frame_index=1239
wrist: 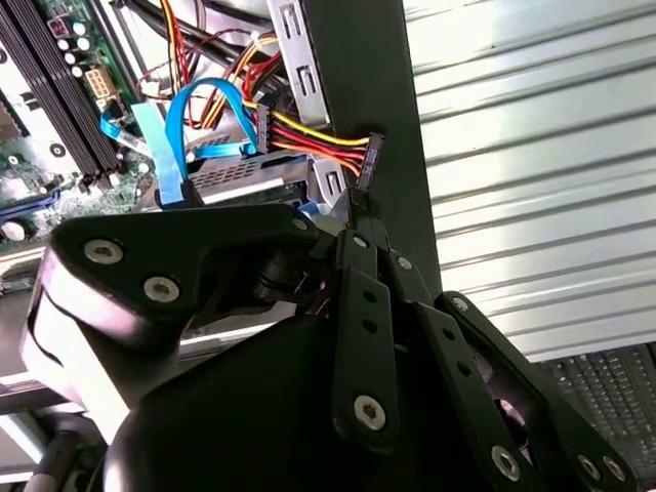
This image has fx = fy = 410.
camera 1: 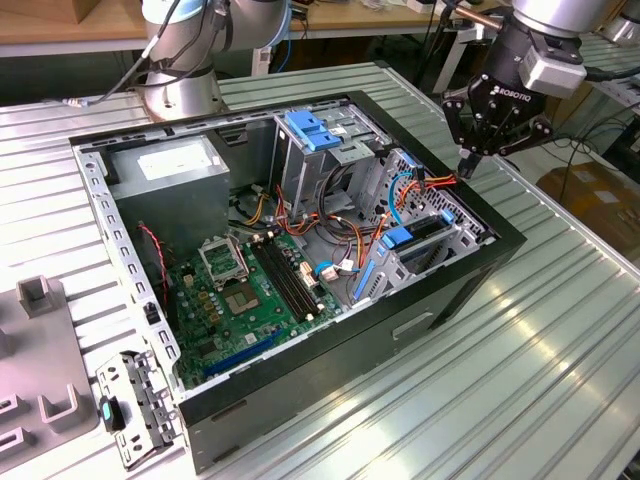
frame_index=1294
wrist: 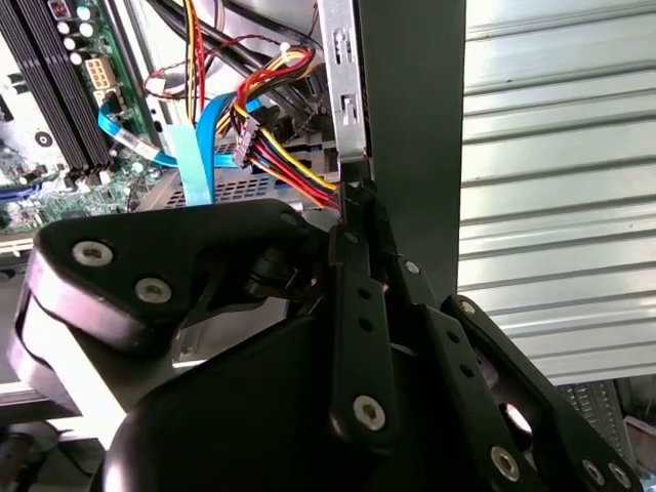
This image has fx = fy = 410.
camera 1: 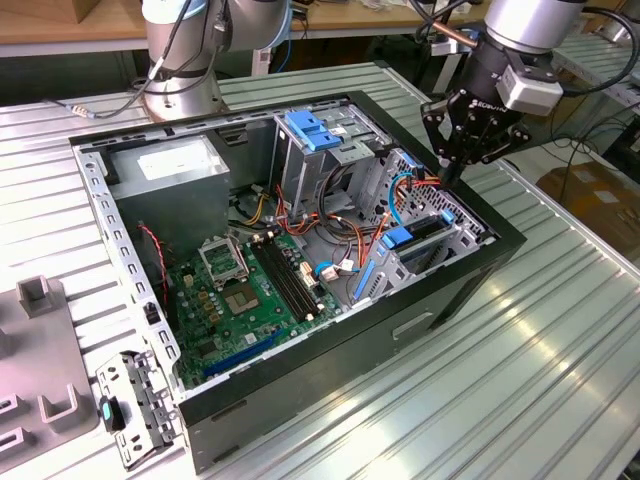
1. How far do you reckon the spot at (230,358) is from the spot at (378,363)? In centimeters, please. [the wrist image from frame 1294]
~2.7 cm
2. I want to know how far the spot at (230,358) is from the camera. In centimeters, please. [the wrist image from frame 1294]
Looks like 7.1 cm.
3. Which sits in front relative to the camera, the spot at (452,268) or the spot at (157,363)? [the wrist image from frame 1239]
The spot at (157,363) is in front.
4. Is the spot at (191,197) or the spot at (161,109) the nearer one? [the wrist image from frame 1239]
The spot at (191,197).
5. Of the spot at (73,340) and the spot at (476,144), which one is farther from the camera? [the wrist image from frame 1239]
The spot at (476,144), I'd say.
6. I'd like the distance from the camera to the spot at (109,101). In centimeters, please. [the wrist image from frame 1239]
Around 29.9 cm.
